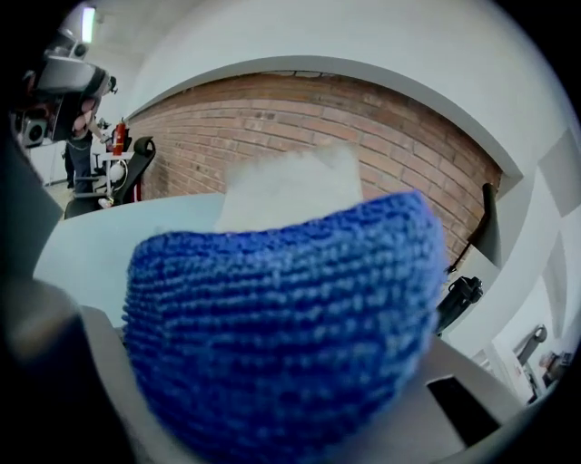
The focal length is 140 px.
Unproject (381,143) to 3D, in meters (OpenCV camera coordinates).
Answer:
(0.331, -0.315, 0.395)

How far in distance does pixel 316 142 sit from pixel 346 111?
17.5 centimetres

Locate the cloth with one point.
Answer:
(291, 344)

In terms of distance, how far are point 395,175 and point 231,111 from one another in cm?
85.2

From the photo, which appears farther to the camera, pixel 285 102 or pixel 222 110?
pixel 222 110

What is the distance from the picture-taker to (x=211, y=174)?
28.86 inches

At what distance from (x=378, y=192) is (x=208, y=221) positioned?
2.008 ft

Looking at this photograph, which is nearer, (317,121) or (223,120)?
(317,121)

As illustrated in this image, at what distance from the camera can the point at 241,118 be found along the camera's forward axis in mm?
570

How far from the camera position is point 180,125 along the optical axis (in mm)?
763

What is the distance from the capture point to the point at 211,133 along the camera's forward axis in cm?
66.2

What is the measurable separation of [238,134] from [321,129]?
16.93 inches

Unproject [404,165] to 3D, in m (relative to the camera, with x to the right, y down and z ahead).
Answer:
(0.412, -0.235, 0.384)

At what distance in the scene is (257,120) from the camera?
0.546 metres

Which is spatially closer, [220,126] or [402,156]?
[402,156]

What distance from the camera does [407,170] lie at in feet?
1.264

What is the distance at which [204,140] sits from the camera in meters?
0.698

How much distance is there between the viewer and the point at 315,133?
47.4 centimetres
